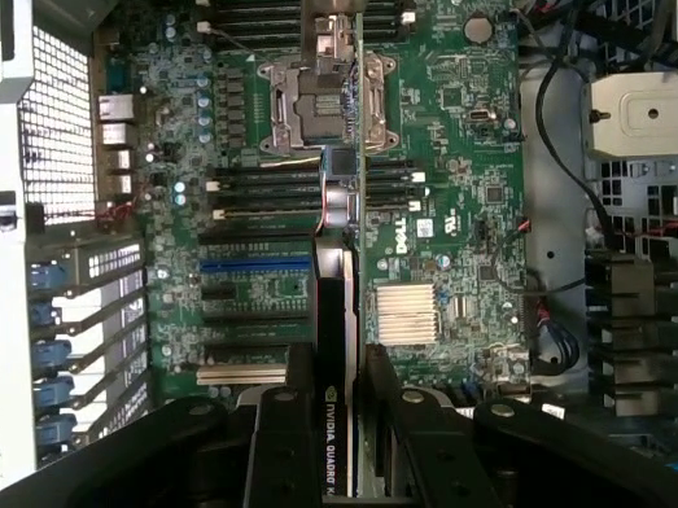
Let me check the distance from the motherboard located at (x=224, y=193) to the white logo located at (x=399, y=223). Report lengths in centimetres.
Roughly 13.1 centimetres.
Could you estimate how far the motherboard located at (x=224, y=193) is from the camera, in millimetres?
The camera is 374 millimetres from the motherboard located at (x=224, y=193).
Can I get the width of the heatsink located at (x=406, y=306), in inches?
Close to 1.7 inches.
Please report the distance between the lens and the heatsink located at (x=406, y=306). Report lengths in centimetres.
The depth is 37.7 centimetres.
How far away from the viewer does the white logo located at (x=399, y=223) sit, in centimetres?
It's 38.1 centimetres away.
